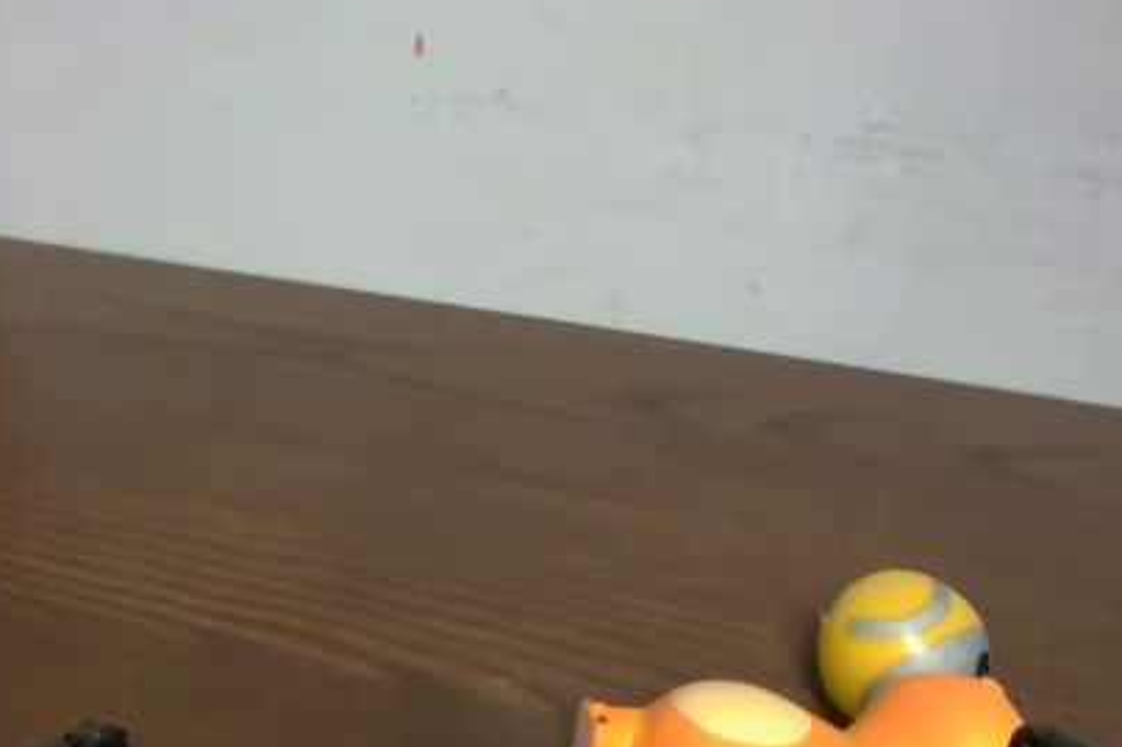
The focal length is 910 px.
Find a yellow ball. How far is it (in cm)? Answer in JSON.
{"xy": [906, 631], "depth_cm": 29.9}
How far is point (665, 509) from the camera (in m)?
0.440
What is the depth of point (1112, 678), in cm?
36.8
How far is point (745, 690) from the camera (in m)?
0.254
